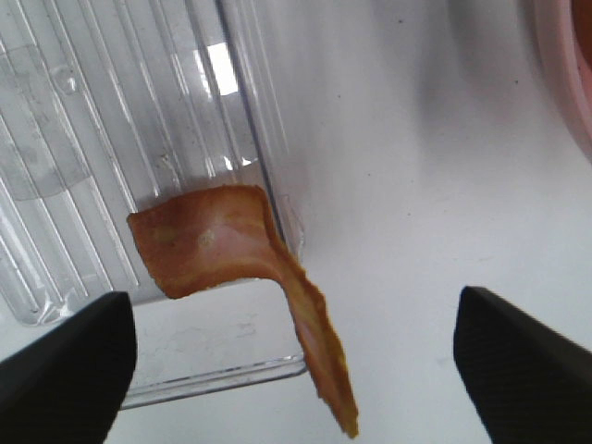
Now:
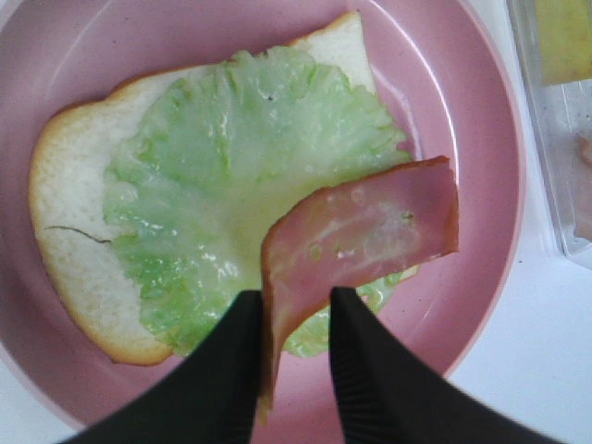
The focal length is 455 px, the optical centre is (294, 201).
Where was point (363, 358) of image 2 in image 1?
on the gripper
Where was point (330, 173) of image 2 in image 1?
out of view
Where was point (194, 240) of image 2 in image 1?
out of view
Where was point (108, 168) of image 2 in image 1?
out of view
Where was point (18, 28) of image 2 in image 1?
out of view
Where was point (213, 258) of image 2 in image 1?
out of view
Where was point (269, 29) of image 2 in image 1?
out of view
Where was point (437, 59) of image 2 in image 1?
out of view
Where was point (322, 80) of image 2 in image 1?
out of view
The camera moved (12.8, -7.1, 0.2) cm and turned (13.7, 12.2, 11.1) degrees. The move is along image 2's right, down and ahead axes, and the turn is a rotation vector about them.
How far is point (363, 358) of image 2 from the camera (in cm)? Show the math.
Same point in image 1: it moves with the camera, so can't triangulate
Estimated depth ~ 8.3 cm
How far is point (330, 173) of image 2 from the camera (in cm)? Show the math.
Same point in image 1: out of view, so can't triangulate
Estimated depth ~ 17.3 cm
